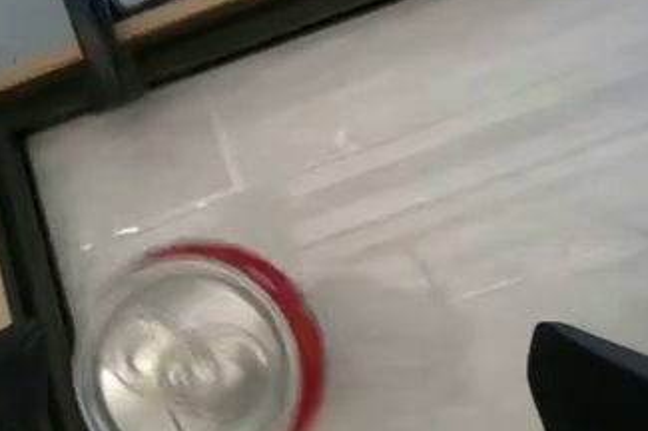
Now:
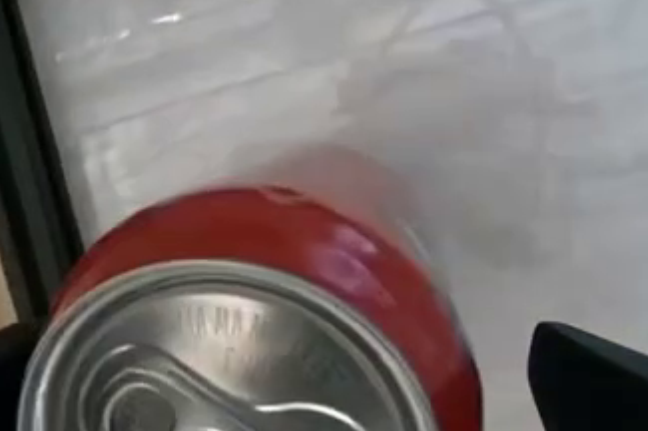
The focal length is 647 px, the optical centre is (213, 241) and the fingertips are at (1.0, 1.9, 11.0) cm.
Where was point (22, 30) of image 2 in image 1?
[41, 205]
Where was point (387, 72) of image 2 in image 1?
[309, 272]
